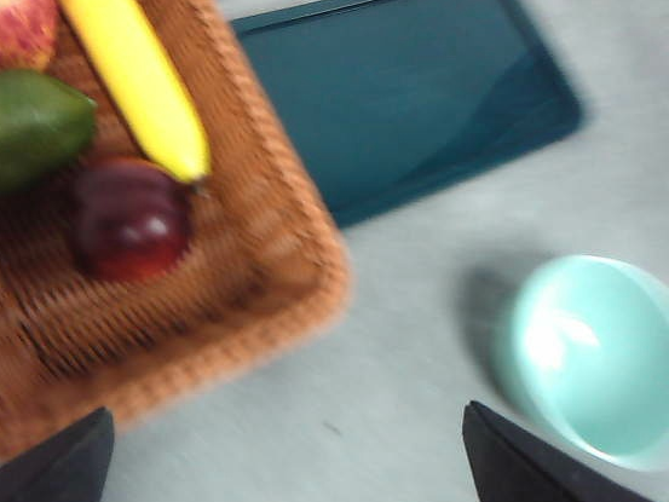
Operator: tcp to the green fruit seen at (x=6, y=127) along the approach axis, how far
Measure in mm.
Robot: 178
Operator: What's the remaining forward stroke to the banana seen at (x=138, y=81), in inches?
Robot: 8.6
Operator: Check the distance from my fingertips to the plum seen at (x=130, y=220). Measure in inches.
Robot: 6.7
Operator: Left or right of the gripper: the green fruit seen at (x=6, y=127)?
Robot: left
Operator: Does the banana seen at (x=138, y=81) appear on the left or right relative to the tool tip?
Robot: left
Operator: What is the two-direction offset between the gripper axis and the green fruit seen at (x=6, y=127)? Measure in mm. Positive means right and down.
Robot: (-141, -50)
